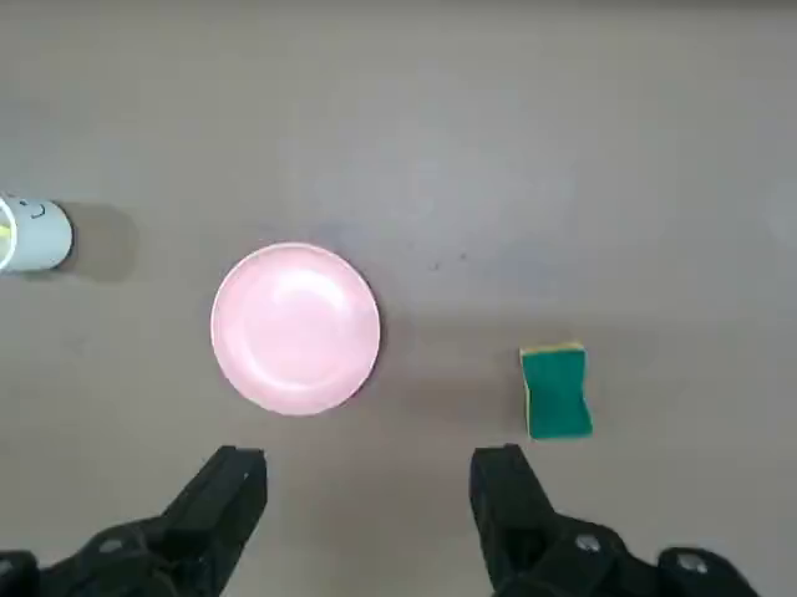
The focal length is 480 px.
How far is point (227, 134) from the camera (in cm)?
55.8
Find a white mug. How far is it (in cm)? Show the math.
Location: (31, 231)
Edges: (37, 199), (37, 271)
Apparent span = 271 - 199 = 72 px
Actual span ~ 8.4 cm
Distance from the camera = focal length * actual span / apparent span = 480 * 8.4 / 72 = 56.0 cm
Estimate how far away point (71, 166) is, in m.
0.581
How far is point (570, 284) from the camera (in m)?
0.539
